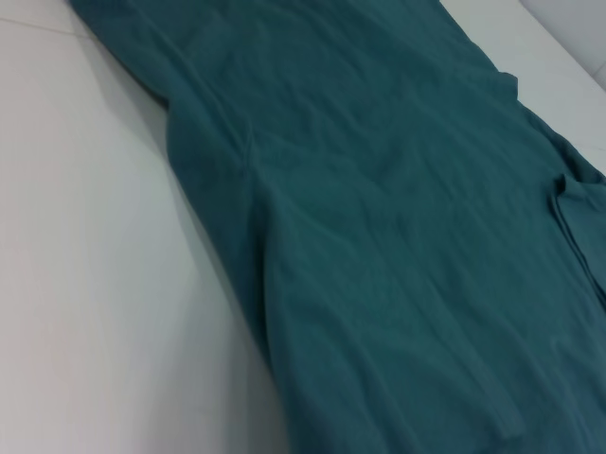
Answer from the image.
What depth does the camera see the shirt seen at [379, 218] at? No need to be exact.
approx. 35 centimetres
Less than 10 centimetres between the lens and the table seen at [84, 247]?
no
At what distance from the camera does pixel [206, 168] appear? No need to be exact.
approx. 29 centimetres
Estimate the distance from the camera to pixel [500, 196]. No need to be exact.
approx. 45 centimetres
Determine whether pixel [514, 267] or pixel [111, 265] is closer to the camera.
pixel [111, 265]
Camera distance of pixel [108, 233]? No need to be exact.
approx. 25 centimetres
Give an estimate of the distance between the table seen at [84, 247] and pixel [206, 168]. No need to be exact.
approx. 8 centimetres
